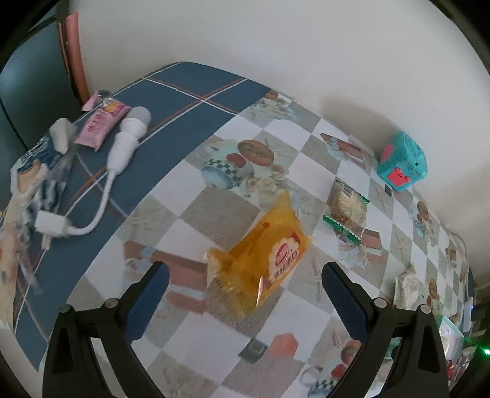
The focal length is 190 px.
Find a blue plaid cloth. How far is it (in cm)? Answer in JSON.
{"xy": [190, 92], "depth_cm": 29.5}
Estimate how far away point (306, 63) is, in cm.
26.7
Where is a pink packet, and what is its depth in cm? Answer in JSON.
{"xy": [99, 122], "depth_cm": 19.5}
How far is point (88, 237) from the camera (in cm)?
15.7
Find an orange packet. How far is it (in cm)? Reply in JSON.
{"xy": [263, 254], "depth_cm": 13.9}
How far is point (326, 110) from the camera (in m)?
0.322
